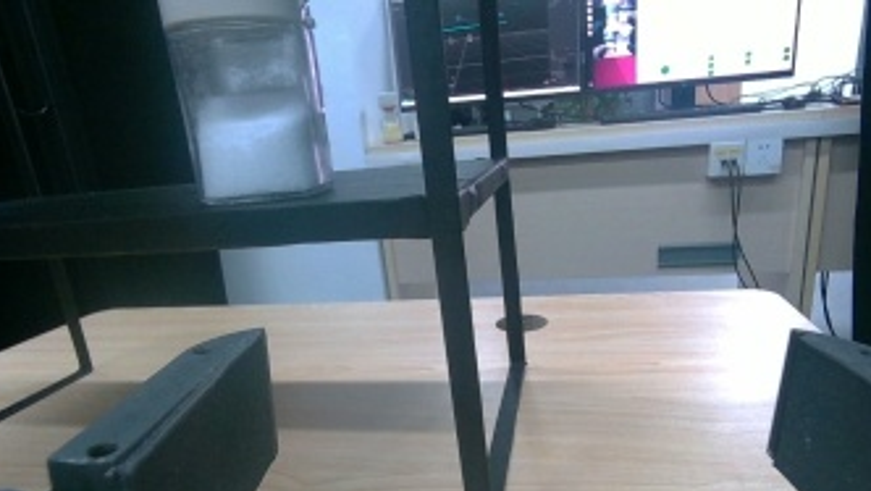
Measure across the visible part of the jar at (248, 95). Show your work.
Real span ≈ 5.5 cm
Edges: (181, 105), (319, 85)
Span in the image = √((319 - 181)² + (105 - 85)²) = 139 px
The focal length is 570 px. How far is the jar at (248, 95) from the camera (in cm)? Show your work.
Distance from the camera = focal length × real span / span in the image = 570 × 5.5 / 139 = 22.6 cm
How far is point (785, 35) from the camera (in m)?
1.666
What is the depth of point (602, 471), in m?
0.306
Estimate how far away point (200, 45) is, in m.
0.218
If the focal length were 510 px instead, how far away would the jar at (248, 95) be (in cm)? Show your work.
Distance from the camera = focal length × real span / span in the image = 510 × 5.5 / 139 = 20.2 cm
